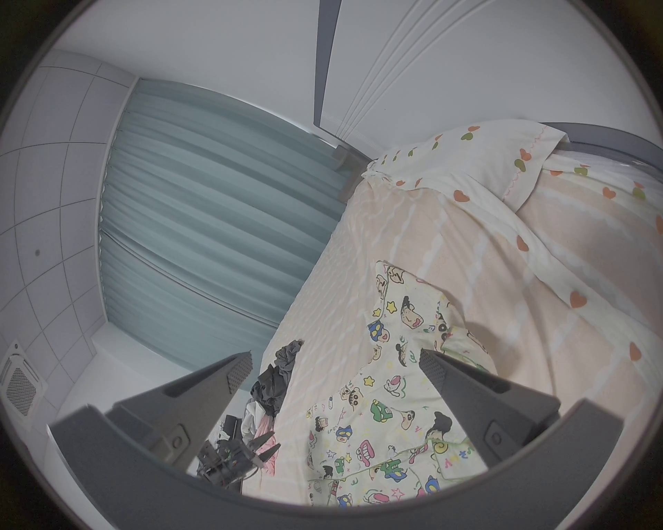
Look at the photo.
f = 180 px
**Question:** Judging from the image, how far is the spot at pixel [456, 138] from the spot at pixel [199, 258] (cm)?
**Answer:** 187.9

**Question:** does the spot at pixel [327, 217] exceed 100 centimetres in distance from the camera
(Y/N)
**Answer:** Y

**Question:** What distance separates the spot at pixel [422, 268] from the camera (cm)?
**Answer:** 26.0

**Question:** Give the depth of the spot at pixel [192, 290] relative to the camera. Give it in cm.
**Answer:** 152.4

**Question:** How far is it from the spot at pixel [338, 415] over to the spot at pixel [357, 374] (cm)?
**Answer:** 12.6

